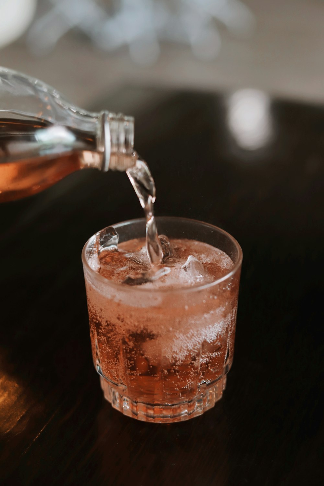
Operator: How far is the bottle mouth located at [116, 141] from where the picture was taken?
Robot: 411 mm.
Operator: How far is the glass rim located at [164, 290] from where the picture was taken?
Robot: 375 mm.
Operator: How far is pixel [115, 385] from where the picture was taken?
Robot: 413 mm.
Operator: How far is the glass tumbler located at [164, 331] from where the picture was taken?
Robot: 386 mm.
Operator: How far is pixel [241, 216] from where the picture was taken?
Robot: 571 mm.
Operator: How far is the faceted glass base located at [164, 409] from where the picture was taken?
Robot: 408 mm.
